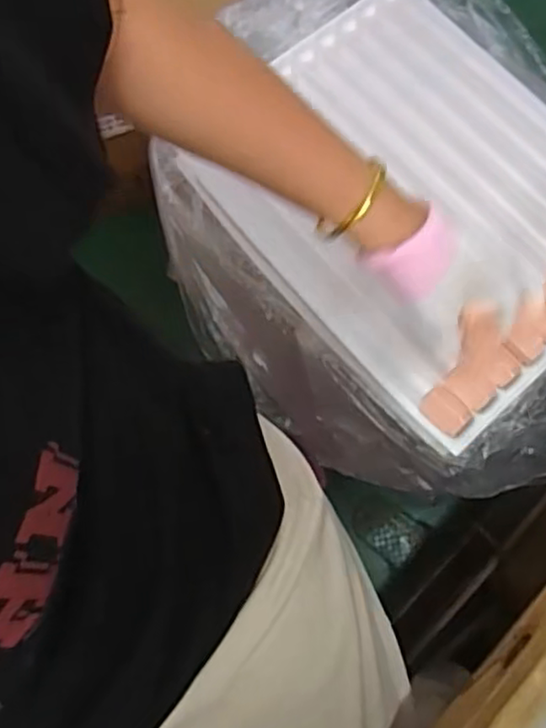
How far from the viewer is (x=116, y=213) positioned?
3.600ft

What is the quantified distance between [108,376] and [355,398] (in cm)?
31.5

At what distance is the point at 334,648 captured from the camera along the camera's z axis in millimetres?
464

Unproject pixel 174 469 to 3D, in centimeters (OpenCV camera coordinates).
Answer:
(-4.7, 5.0, 35.9)

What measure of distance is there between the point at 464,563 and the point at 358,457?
0.997 feet

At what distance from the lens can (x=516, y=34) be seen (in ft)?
2.333

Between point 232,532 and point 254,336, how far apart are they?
28.4cm

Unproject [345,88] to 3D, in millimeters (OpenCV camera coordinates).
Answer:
(74, -278, 623)

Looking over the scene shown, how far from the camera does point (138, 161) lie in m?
0.972

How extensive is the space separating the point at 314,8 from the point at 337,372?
0.400 m

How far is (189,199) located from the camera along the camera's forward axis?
2.238ft

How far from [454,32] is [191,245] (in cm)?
34.4

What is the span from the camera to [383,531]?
984 millimetres

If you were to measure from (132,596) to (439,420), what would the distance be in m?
0.297

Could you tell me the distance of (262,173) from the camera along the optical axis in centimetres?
38.1

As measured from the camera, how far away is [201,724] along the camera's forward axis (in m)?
0.442

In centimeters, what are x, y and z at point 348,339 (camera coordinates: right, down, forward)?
(6.9, -2.6, 57.4)

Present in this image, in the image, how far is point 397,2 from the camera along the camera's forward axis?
626mm
